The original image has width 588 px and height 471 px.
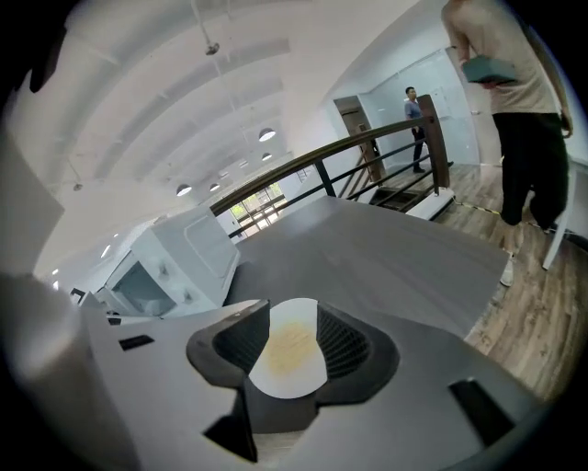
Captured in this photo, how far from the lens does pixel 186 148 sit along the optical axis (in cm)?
349.0

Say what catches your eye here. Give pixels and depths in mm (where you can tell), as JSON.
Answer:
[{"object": "person", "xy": [514, 93]}, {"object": "plate", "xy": [288, 354], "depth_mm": 168}]

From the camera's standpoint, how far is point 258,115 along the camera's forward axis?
3916 millimetres

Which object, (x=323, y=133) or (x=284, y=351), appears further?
(x=323, y=133)

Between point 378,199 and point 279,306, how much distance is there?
2.701 metres

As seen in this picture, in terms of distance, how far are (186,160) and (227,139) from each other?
170.7 cm

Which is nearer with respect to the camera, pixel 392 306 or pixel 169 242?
pixel 392 306

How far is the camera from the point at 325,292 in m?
0.245

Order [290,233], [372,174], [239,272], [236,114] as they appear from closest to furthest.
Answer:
1. [239,272]
2. [290,233]
3. [372,174]
4. [236,114]

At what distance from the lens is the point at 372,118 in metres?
2.902

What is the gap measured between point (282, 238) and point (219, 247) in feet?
0.819

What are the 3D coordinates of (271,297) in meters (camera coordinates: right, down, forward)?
(-0.048, 0.145, 0.302)

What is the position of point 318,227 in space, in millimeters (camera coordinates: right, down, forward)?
(94, -25, 500)

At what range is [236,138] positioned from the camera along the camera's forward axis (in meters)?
4.535

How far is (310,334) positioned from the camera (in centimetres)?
18.5

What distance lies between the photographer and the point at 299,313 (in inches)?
8.87

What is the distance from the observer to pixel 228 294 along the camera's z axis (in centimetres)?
38.4

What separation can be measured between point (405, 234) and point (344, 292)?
0.196 m
